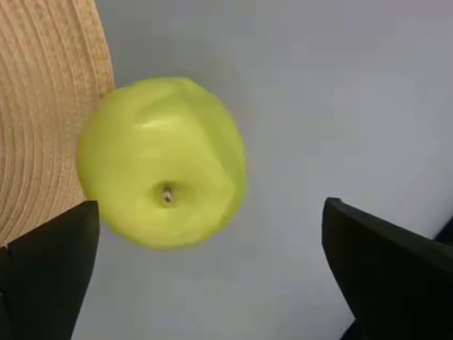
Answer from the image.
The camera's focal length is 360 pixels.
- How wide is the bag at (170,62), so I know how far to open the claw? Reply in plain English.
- I can't tell, because I don't see any bag.
- How broad is the green apple at (162,161)? Reply in plain English.
- The real-world width of the green apple at (162,161) is close to 6.9 centimetres.
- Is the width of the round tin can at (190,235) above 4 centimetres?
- No round tin can in view, so I can't say.
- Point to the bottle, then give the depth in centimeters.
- I can't find the bottle in this picture.
